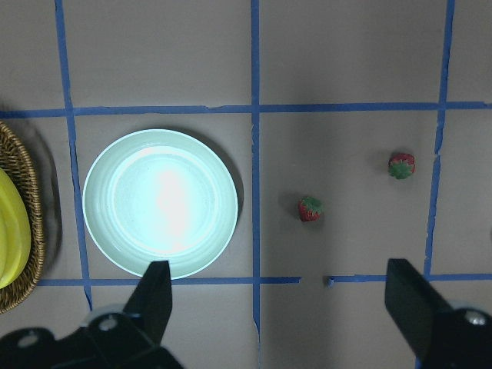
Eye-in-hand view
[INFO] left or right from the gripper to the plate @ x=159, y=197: Left.
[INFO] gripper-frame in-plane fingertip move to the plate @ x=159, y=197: Left 0.140 metres and down 0.046 metres.
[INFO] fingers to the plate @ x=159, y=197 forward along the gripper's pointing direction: 0.308 metres.
